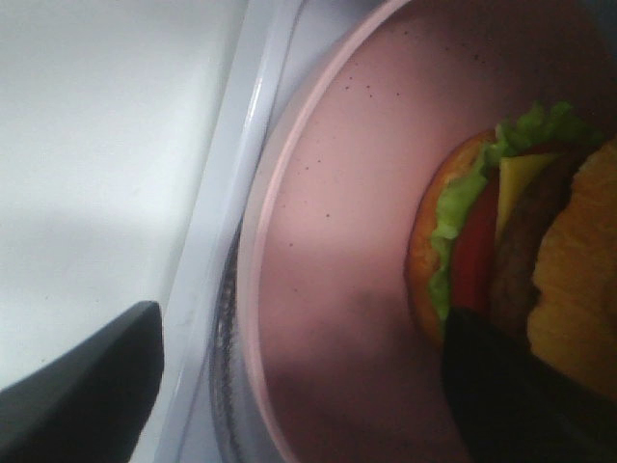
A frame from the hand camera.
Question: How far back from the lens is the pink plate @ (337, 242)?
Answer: 17.0 centimeters or so.

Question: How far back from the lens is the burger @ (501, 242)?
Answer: 15.4 centimeters or so.

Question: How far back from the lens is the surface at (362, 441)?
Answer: 17.9 centimeters or so.

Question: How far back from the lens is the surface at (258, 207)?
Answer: 13.0 centimeters or so.

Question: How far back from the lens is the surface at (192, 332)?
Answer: 16.1 centimeters or so.

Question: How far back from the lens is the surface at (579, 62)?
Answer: 18.9 centimeters or so.

